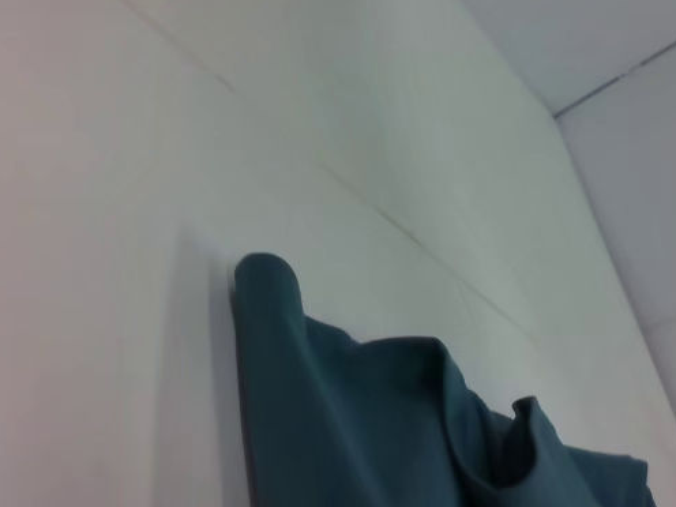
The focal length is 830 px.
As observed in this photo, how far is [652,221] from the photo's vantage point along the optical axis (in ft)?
3.64

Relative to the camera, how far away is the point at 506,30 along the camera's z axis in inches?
44.41

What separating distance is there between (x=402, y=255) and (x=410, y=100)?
0.22m

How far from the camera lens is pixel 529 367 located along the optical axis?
61.5 centimetres

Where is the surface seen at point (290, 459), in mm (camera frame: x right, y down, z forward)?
(-16, 72, 291)

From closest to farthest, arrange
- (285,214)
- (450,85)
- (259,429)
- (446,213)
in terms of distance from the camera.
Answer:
(259,429)
(285,214)
(446,213)
(450,85)

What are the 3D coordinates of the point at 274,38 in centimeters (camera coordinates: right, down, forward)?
(-3.9, -13.3, 51.1)

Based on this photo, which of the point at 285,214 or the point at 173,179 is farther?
the point at 285,214

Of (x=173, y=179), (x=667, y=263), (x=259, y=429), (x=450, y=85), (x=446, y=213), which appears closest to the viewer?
(x=259, y=429)

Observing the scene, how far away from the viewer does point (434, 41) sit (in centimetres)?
86.4

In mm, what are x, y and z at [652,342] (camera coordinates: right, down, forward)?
(393, 112, 1041)

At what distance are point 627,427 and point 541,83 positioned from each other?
1.978 ft

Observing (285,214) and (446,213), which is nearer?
(285,214)

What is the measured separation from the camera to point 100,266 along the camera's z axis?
28.8cm

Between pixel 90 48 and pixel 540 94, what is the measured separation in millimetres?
977

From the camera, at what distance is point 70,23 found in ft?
1.12

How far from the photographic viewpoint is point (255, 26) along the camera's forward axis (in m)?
0.49

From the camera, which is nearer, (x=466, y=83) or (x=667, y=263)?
(x=466, y=83)

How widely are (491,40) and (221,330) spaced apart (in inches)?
35.61

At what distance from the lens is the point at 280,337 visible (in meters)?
0.31

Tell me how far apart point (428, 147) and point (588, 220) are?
515 mm

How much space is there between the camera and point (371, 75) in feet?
2.09

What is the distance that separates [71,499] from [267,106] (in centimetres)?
26.7
